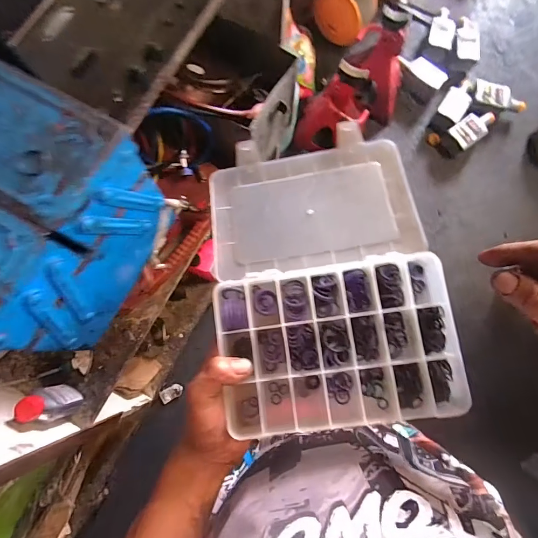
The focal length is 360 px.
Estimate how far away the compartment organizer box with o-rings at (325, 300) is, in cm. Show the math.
Edge pixels: (342, 124), (377, 424)
True size: about 28.6 cm
Size in the image = sqrt((377 - 342)^2 + (424 - 124)^2) = 302 px
Distance from the camera = focal length * true size / size in the image = 360 * 28.6 / 302 = 34.1 cm
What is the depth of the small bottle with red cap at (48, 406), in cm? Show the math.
Edge pixels: (13, 410), (83, 398)
True size: about 14.0 cm
Size in the image = sqrt((83 - 13)^2 + (410 - 398)^2) = 71 px
Distance from the camera = focal length * true size / size in the image = 360 * 14.0 / 71 = 71.0 cm
